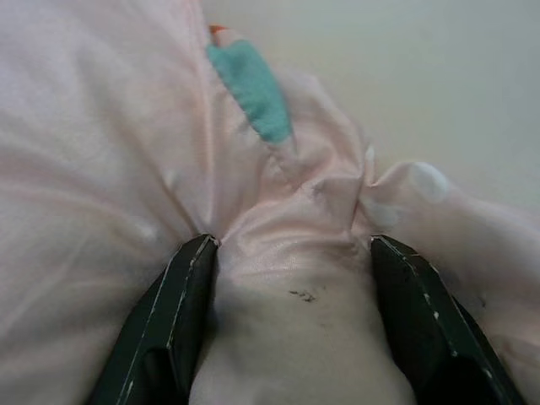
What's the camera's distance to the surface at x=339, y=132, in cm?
Looks like 10.5cm.
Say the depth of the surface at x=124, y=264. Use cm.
Estimated at 8.1cm.
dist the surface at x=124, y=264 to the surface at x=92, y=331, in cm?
Around 1.6cm, point to point.
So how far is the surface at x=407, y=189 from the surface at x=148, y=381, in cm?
~8.0cm
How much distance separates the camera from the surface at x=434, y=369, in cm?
Estimated at 6.6cm.
